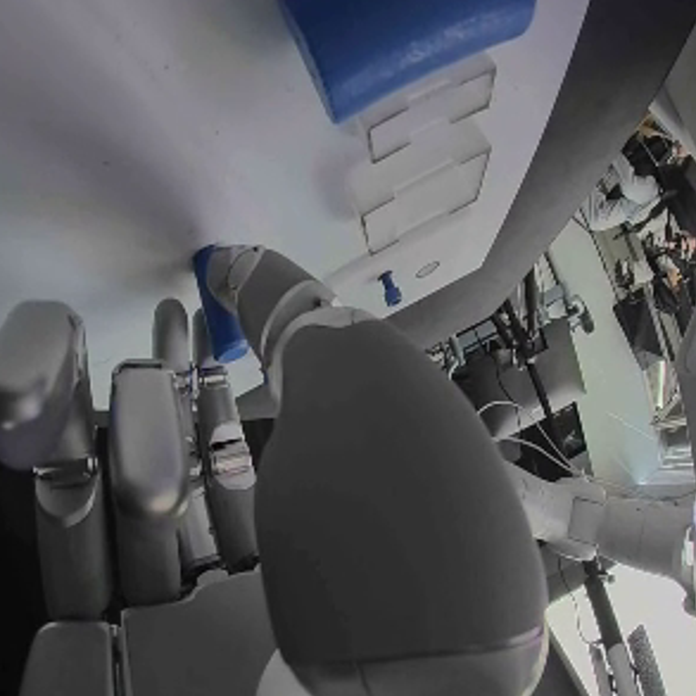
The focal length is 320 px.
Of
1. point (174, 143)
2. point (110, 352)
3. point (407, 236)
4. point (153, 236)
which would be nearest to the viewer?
point (174, 143)

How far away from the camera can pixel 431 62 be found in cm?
7.2

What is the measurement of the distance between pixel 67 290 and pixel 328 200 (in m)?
0.128

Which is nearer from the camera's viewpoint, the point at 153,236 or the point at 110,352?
the point at 153,236

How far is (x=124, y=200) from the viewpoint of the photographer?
0.302 feet

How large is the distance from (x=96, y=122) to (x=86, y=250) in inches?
1.95

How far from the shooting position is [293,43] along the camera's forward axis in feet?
0.268

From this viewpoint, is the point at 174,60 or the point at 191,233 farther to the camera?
the point at 191,233

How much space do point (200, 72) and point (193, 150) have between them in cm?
2.5

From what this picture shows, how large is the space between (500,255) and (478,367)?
4.388 feet

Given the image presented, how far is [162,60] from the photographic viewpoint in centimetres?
6.5

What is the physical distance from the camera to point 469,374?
1.630m

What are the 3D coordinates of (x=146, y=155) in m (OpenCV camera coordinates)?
(-0.064, -0.053, 0.085)

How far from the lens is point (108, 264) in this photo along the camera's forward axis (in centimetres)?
10.9

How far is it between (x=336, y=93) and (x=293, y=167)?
6.0 centimetres

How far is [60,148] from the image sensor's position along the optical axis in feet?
0.204

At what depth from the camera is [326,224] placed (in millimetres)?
170

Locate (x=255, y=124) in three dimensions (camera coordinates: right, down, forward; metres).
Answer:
(-0.030, -0.063, 0.099)

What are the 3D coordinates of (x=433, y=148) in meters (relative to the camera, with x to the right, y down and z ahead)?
(0.039, -0.069, 0.129)

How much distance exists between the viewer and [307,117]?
0.350 ft

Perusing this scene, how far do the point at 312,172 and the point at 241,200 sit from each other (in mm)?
32

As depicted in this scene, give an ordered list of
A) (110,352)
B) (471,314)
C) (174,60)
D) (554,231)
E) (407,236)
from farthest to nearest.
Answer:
1. (471,314)
2. (554,231)
3. (407,236)
4. (110,352)
5. (174,60)

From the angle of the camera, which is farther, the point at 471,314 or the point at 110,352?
the point at 471,314
